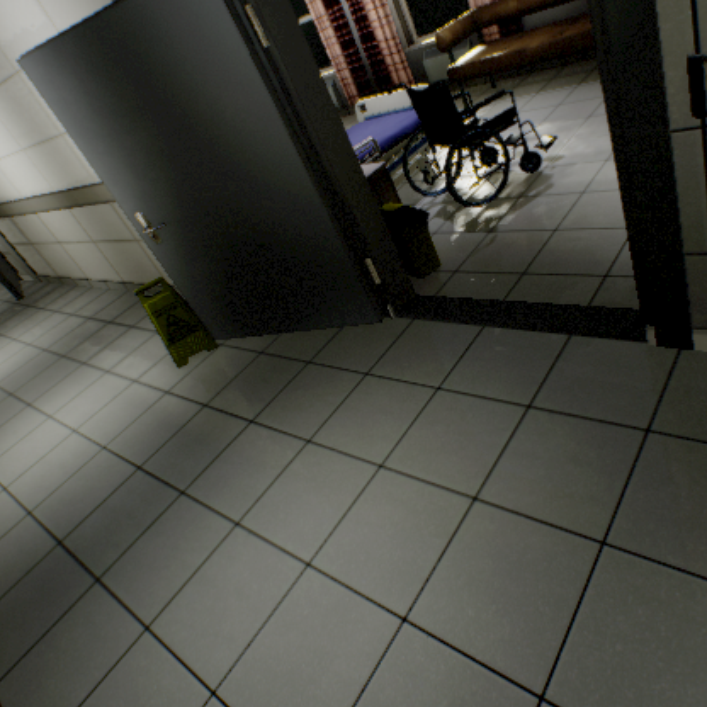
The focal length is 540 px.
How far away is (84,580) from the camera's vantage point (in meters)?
2.76

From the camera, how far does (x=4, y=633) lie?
2.72 m

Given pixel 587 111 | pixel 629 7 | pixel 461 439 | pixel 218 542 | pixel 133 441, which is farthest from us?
pixel 587 111

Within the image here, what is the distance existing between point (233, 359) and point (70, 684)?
1999mm

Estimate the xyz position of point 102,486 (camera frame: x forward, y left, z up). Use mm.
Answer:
(3316, 1396, -740)

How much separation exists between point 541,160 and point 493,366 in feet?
7.70

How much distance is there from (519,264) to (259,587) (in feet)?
7.42

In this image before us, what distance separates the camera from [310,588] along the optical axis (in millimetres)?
2146

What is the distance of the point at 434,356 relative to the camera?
115 inches

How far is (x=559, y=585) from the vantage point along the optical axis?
172 cm

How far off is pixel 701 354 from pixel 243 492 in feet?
7.09

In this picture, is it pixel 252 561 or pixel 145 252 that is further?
pixel 145 252

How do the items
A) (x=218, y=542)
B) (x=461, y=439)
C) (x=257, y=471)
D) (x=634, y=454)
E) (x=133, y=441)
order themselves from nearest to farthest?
(x=634, y=454) < (x=461, y=439) < (x=218, y=542) < (x=257, y=471) < (x=133, y=441)

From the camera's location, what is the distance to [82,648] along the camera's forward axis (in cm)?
244

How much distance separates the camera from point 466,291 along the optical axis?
3.28 metres

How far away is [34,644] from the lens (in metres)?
2.58

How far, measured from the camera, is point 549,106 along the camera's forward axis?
536 centimetres

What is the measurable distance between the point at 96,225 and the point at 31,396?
172cm

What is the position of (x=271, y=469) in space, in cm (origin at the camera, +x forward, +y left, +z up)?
(278, 39, -56)

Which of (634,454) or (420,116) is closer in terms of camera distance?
(634,454)

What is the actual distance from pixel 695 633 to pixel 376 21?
8.08 meters

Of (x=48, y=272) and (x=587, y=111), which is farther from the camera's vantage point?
(x=48, y=272)

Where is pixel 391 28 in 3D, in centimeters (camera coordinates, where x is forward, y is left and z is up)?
(735, -56, 460)
